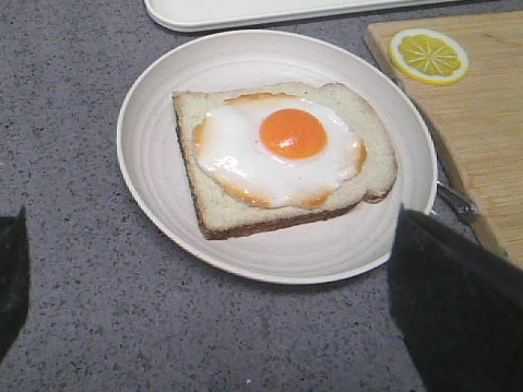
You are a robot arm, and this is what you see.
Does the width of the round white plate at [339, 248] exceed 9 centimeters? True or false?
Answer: True
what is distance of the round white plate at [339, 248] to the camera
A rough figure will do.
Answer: 31 centimeters
